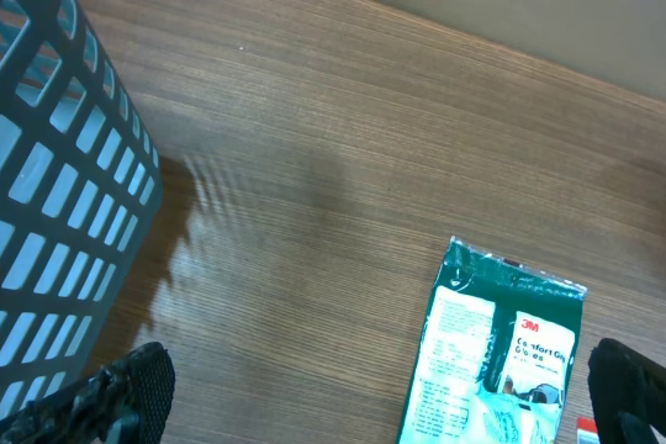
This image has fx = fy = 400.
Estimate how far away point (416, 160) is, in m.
0.388
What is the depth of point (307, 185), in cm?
36.6
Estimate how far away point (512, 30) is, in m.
0.427
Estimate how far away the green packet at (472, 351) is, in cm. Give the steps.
Physical size ~ 13.1 cm
Endpoints: (421, 339), (569, 374)
Size in the image = sqrt((569 - 421)**2 + (374 - 339)**2) = 152 px
Depth = focal length * physical size / size in the image = 400 * 13.1 / 152 = 34.5 cm
